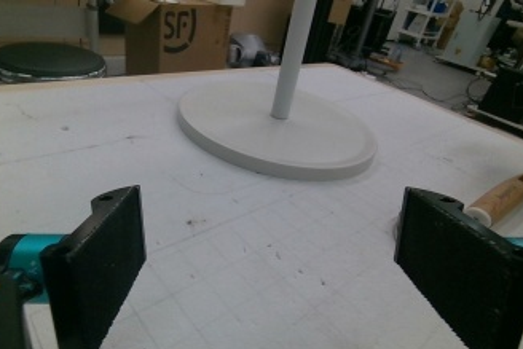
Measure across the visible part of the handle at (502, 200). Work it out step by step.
True span: about 2.3 cm
Edge pixels: (494, 188), (511, 211)
Span in pixels = sqrt((511 - 494)^2 + (211 - 188)^2) = 29 px
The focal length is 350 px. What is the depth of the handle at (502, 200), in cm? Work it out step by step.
Depth = focal length * true span / span in pixels = 350 * 2.3 / 29 = 27.8 cm
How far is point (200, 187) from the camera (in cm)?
26.0
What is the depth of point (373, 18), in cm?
346.0
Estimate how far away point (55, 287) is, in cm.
6.6
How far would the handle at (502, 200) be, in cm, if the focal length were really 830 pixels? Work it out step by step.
Depth = focal length * true span / span in pixels = 830 * 2.3 / 29 = 65.8 cm
